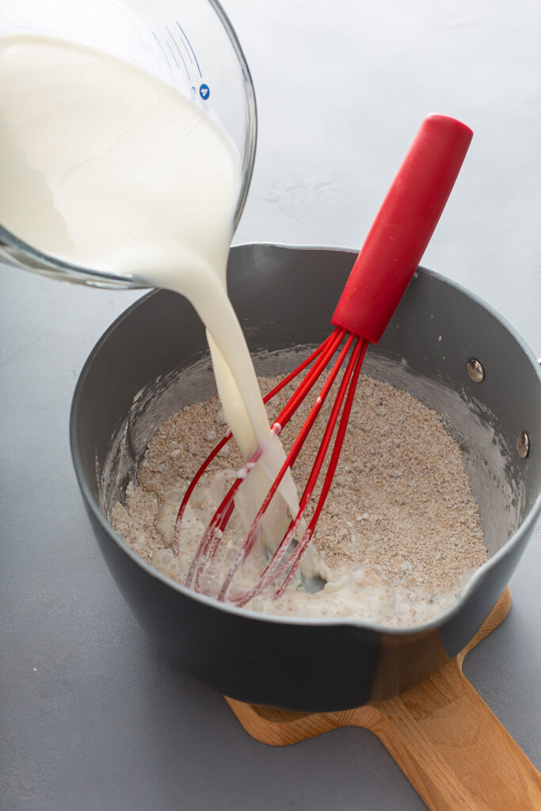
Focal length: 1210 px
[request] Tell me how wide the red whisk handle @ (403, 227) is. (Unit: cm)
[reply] Approximately 2.4cm.
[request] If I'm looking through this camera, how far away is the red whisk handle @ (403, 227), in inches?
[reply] 19.4in or so.
